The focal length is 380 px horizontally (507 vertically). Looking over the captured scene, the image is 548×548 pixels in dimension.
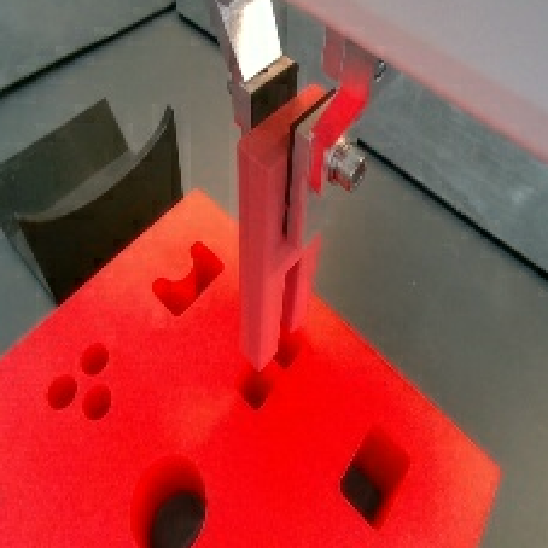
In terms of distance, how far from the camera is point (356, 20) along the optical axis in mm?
78

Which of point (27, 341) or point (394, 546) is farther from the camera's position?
point (27, 341)

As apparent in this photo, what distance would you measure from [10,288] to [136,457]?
0.583ft

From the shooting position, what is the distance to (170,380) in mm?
203

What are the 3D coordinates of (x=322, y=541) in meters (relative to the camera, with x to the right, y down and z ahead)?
(0.022, 0.092, 0.172)

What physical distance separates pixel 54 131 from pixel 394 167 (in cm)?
31.5

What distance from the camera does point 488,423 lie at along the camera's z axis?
26.2 centimetres

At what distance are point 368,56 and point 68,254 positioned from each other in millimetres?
228

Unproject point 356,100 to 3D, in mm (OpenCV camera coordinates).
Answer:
(24, -38, 111)

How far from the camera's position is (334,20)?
81mm

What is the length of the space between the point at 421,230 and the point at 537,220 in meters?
0.093

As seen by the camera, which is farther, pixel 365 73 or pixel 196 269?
pixel 196 269

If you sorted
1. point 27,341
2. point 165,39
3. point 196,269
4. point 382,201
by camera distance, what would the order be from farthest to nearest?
point 165,39, point 382,201, point 196,269, point 27,341

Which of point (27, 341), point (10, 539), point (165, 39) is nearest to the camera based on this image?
point (10, 539)

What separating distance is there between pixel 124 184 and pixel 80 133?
98mm

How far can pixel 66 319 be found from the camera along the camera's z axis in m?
0.215

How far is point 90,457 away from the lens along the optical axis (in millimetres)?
180

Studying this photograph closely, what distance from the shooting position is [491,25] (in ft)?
0.213

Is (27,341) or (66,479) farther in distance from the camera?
(27,341)

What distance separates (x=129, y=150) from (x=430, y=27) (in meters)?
0.334

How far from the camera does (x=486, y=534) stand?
0.228 m

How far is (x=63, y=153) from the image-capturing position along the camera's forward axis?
1.047ft

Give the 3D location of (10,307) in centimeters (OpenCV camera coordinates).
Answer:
(-19.7, 1.9, 27.3)
